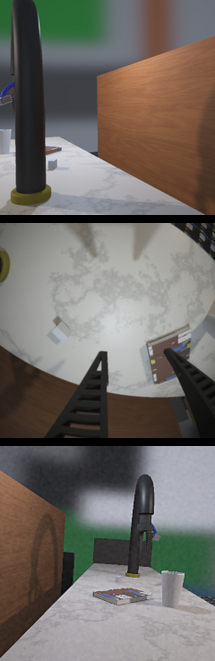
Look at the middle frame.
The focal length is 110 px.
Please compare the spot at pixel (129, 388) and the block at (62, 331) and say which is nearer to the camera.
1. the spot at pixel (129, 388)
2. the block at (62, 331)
2.

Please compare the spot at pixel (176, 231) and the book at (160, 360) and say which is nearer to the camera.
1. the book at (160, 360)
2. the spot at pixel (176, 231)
2.

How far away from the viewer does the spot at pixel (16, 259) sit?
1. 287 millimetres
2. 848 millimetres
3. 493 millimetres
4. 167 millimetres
4.

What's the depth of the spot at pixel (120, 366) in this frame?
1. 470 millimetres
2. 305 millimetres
2.

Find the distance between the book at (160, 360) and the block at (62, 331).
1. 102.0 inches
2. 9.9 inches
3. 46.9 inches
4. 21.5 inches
2.

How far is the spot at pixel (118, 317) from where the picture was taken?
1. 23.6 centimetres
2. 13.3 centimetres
1.

